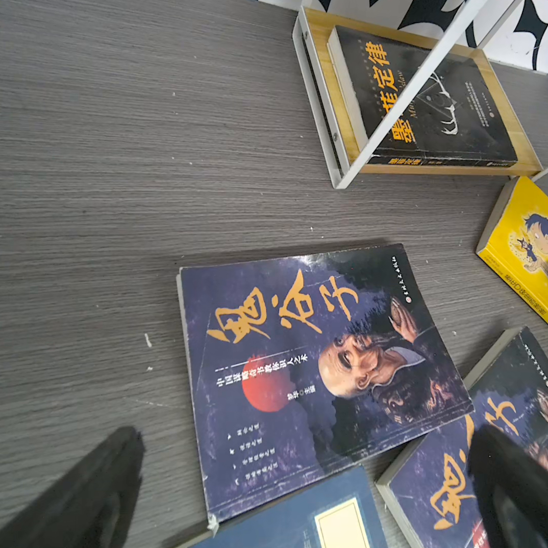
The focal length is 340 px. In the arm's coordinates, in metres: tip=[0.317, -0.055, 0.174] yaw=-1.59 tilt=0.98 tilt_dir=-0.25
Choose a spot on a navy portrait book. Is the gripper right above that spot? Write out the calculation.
Navy portrait book: at (321, 367)
Where the gripper would land: (224, 446)
Error right in the picture ≈ 0.068 m
Error up in the picture ≈ 0.049 m
Picture right, in the arm's axes = (cos(yaw), sin(yaw)) = (cos(-1.59), sin(-1.59)) = (-0.019, -1.000)
Picture up, in the arm's axes = (-sin(yaw), cos(yaw)) = (1.000, -0.019)
Move = error right × picture right + error up × picture up = 0.068 × (-0.019, -1.000) + 0.049 × (1.000, -0.019) = (0.048, -0.069) m
Goal = tip + move = (0.317, -0.055) + (0.048, -0.069) = (0.365, -0.124) m
Length of the move = √(0.048² + (-0.069)²) = 0.084 m
Lined up (within 0.02 m)? 0.084 ≥ 0.02, so no
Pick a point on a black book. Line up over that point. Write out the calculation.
Black book: at (426, 102)
Where the gripper would land: (224, 446)
Error right in the picture ≈ 0.181 m
Error up in the picture ≈ 0.306 m
Picture right, in the arm's axes = (cos(yaw), sin(yaw)) = (cos(-1.59), sin(-1.59)) = (-0.019, -1.000)
Picture up, in the arm's axes = (-sin(yaw), cos(yaw)) = (1.000, -0.019)
Move = error right × picture right + error up × picture up = 0.181 × (-0.019, -1.000) + 0.306 × (1.000, -0.019) = (0.303, -0.187) m
Goal = tip + move = (0.317, -0.055) + (0.303, -0.187) = (0.620, -0.242) m
Length of the move = √(0.303² + (-0.187)²) = 0.356 m
Already lined up (within 0.02 m)? 0.356 ≥ 0.02, so no
